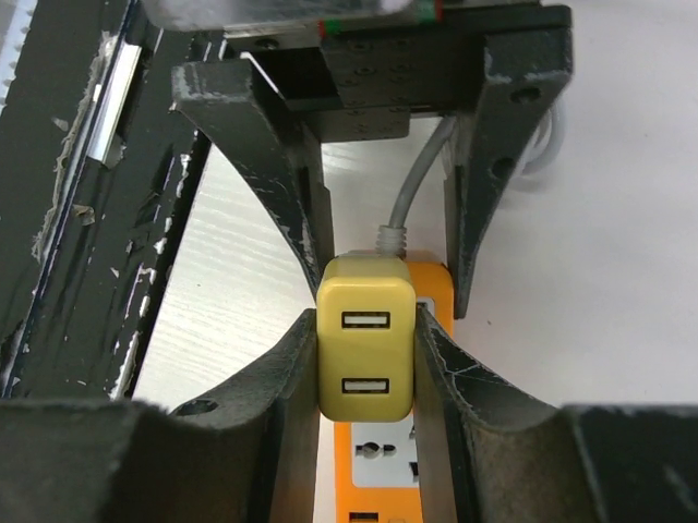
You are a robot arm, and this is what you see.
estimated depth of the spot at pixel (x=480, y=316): 24 centimetres
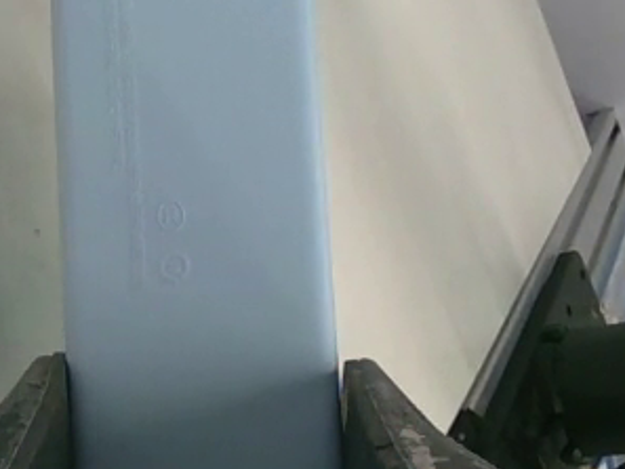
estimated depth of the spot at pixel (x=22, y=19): 23 centimetres
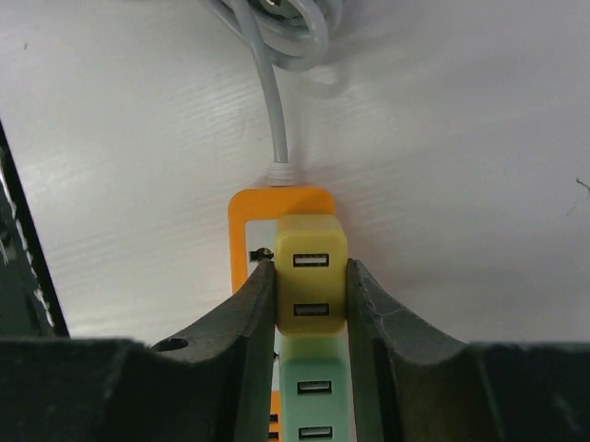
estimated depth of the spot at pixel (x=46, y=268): 26 centimetres
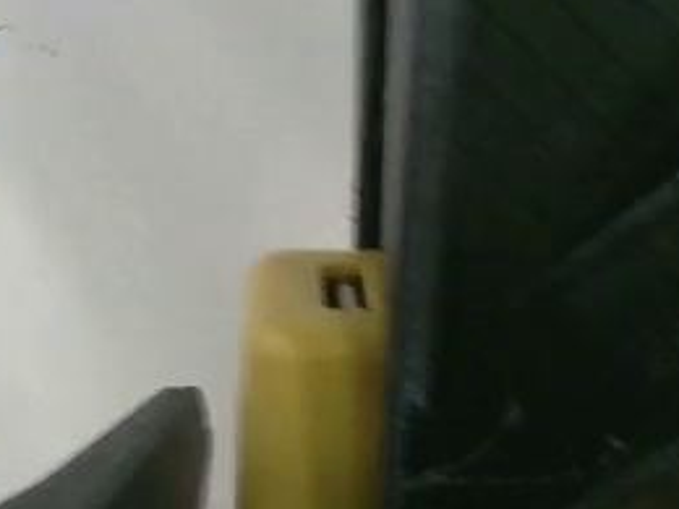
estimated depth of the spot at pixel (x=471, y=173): 10 centimetres
